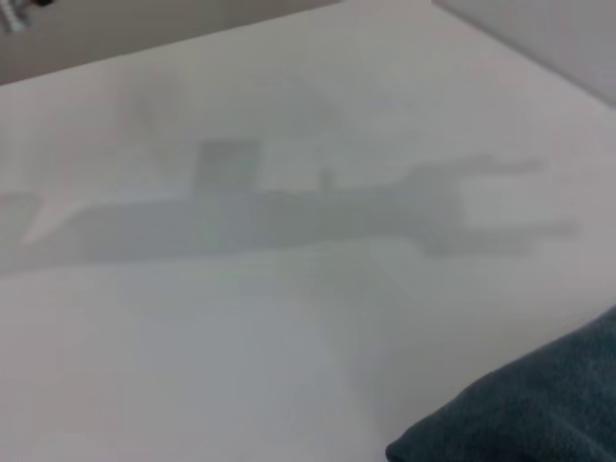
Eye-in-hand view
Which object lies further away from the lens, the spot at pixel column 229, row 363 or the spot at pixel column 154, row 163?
the spot at pixel column 154, row 163

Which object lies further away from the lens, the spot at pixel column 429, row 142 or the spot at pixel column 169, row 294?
the spot at pixel column 429, row 142

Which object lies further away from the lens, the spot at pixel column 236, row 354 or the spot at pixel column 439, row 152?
the spot at pixel column 439, row 152

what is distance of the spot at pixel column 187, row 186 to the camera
40.2 cm

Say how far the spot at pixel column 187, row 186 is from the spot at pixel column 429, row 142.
17.2 cm

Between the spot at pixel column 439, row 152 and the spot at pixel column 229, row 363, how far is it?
20.9 cm

